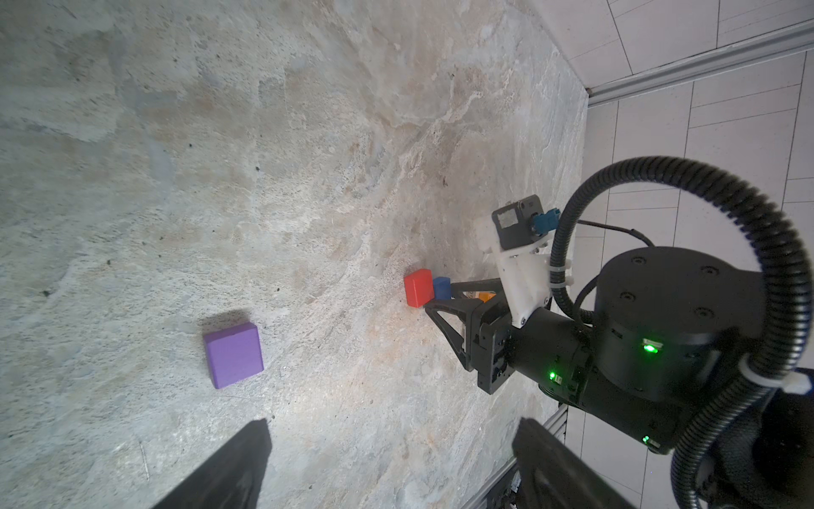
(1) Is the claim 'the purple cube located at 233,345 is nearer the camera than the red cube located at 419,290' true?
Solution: Yes
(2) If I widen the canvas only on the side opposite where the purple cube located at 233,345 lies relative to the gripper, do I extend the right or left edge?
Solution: Right
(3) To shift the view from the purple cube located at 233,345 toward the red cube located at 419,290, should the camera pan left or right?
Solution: Right
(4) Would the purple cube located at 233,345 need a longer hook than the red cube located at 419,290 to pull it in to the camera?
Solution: No
